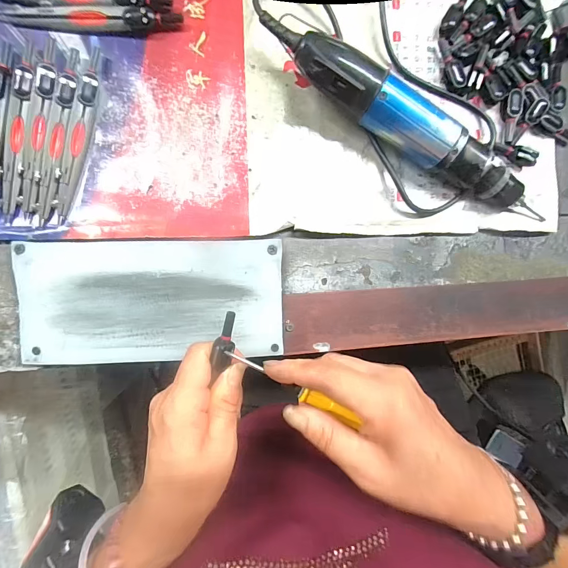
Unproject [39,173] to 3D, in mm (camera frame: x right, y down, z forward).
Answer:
(-182, -82, 250)

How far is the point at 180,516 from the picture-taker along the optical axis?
20.5cm

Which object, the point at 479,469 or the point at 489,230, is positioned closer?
the point at 479,469

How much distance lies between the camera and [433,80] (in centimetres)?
29.2

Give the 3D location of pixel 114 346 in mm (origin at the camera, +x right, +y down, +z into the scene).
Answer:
(-130, 48, 259)

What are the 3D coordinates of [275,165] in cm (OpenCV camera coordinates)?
(-0.7, -9.7, 27.6)

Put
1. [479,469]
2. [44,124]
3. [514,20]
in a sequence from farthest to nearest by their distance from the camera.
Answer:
[514,20] > [44,124] > [479,469]

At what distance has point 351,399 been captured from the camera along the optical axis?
19.2 cm

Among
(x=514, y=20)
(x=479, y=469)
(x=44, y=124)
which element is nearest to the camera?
(x=479, y=469)

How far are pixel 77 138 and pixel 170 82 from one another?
8.4 centimetres

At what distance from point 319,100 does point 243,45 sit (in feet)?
0.245

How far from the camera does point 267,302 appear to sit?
0.271m

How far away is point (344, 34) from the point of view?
0.285 m

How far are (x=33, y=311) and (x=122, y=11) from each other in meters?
0.236

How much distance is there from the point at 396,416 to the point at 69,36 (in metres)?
0.354

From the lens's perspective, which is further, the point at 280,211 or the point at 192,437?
the point at 280,211

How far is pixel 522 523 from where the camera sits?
0.195 metres

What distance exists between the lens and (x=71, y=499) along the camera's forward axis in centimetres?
25.7

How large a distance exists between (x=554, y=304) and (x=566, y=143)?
5.80 inches

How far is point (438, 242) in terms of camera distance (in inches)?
11.69

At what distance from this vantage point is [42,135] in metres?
0.250

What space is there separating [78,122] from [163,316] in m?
0.160
